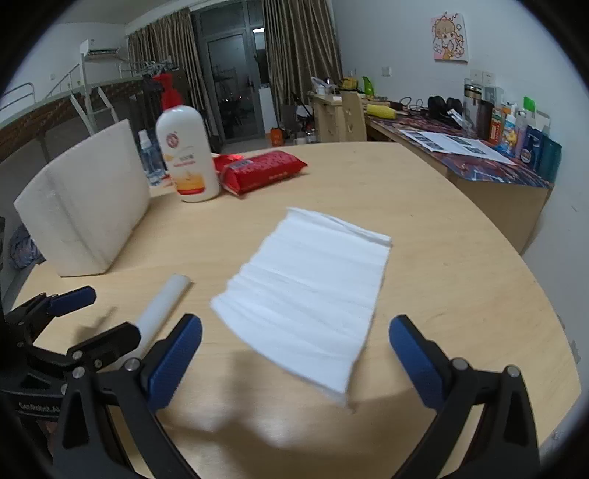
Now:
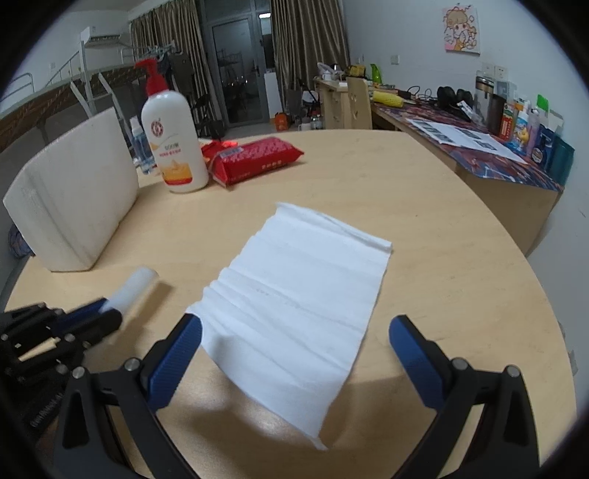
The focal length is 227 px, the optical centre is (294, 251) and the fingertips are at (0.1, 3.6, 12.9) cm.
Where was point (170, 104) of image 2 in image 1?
[186, 118]
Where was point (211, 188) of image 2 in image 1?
[222, 197]
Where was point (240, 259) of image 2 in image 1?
[258, 256]
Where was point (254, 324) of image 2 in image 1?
[277, 308]
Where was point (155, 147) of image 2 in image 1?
[170, 159]
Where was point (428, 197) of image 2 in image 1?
[422, 199]
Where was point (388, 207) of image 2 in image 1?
[386, 209]
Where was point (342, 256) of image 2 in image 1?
[349, 250]
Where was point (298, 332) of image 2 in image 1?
[317, 311]
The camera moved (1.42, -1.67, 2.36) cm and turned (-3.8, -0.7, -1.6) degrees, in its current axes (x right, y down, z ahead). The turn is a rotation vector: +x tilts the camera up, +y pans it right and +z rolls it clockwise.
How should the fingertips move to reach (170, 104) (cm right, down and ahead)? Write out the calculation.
In image 1: (186, 118)
Lens distortion: too large to triangulate
Depth by eye ~ 19.2 cm
Right of the camera ~ -14.4 cm
Down from the camera ~ -17.0 cm
From the fingertips = (right, down, depth) - fingertips = (-14.4, -17.0, 19.2) - (0.1, 3.6, 12.9) = (-14.5, -20.6, 6.3) cm
Between the fingers? no
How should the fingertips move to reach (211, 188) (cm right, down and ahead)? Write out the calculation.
In image 1: (222, 197)
Lens distortion: too large to triangulate
Depth by eye ~ 28.1 cm
Right of the camera ~ -11.2 cm
Down from the camera ~ -8.4 cm
From the fingertips = (right, down, depth) - fingertips = (-11.2, -8.4, 28.1) - (0.1, 3.6, 12.9) = (-11.3, -12.0, 15.2) cm
Between the fingers? no
